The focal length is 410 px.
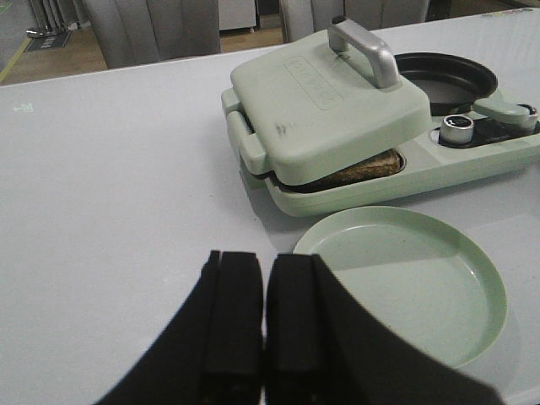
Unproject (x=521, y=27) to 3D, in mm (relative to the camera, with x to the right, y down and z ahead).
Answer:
(553, -344, 918)

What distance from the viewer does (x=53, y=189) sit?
1.781 ft

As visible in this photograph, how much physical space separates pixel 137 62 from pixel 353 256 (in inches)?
58.38

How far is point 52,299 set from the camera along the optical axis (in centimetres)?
39.7

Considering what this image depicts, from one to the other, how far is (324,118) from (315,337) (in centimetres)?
34.9

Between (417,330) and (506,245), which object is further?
(506,245)

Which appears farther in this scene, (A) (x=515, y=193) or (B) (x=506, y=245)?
(A) (x=515, y=193)

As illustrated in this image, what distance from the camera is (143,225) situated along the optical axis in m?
0.475

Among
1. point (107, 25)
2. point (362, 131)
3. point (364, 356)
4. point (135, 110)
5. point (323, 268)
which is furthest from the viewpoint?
point (107, 25)

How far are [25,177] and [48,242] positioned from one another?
0.510 ft

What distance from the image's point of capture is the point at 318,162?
392 millimetres

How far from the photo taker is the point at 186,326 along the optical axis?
0.265 feet

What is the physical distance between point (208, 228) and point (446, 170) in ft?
0.869

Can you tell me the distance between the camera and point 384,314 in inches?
14.11

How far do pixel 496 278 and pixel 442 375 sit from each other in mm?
348

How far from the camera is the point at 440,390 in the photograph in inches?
2.42

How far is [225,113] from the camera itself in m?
0.528

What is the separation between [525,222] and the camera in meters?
0.444

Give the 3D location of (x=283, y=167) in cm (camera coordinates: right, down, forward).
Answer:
(1.2, -1.5, 39.3)

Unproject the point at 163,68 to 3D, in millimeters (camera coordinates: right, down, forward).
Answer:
(-220, -235, 850)

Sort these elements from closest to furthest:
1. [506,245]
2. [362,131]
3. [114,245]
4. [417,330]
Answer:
1. [417,330]
2. [362,131]
3. [506,245]
4. [114,245]

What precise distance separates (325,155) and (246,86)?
180 millimetres

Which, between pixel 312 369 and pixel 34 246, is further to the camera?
pixel 34 246
